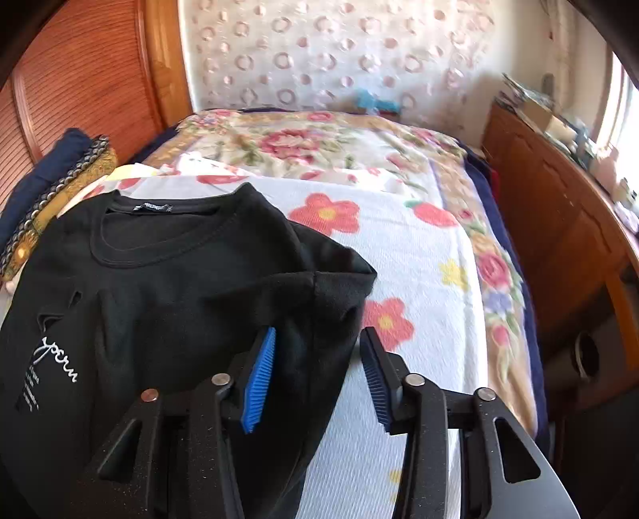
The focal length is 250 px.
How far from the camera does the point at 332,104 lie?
60.81 inches

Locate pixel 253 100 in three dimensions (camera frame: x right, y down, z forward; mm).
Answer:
(-530, -1385, 1590)

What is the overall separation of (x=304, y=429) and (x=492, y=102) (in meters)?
2.149

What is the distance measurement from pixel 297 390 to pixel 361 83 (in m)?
1.921

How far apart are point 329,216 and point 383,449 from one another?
0.165 metres

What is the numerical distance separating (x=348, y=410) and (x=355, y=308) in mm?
52

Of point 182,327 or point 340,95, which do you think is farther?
point 340,95

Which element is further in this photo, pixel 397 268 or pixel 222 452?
pixel 397 268

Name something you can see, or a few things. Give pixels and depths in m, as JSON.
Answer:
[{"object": "shirt", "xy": [159, 287], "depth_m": 0.140}]

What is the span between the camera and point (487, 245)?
554 millimetres

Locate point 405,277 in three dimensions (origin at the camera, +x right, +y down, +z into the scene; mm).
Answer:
(57, 3, 155)

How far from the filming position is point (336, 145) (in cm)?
81.6

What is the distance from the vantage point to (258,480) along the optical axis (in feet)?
0.264

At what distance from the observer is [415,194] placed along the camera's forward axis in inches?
24.76

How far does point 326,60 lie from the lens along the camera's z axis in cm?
126.2

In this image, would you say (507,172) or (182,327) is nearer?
(182,327)

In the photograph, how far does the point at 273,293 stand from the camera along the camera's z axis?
122mm

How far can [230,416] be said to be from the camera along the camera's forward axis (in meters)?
0.060
